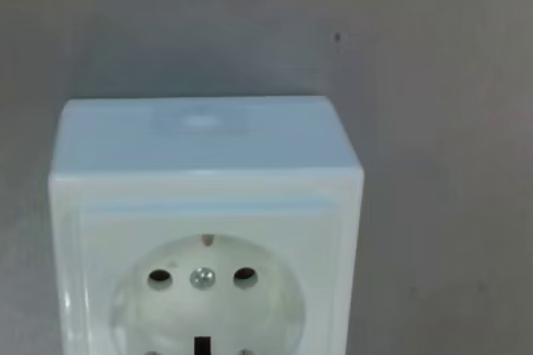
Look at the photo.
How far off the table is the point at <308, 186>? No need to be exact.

It's 2 inches up.

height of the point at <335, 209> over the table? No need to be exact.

It's 2 inches up.

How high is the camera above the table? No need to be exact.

The camera is at 7 inches.

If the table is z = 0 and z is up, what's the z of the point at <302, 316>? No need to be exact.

It's 2 inches up.

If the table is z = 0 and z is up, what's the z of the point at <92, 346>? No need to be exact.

It's 2 inches up.

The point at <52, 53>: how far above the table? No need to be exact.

Its height is 0 inches.

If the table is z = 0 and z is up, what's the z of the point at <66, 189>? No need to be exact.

It's 2 inches up.

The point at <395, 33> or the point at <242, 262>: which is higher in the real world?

The point at <242, 262> is higher.

